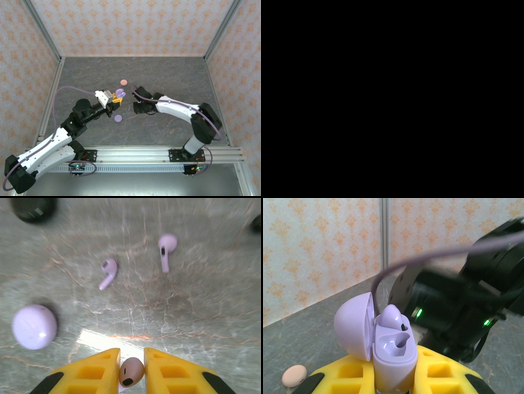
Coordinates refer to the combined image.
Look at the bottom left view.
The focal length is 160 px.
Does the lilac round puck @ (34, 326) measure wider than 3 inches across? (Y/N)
N
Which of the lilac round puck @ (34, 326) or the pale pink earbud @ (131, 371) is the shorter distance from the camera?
The pale pink earbud is closer.
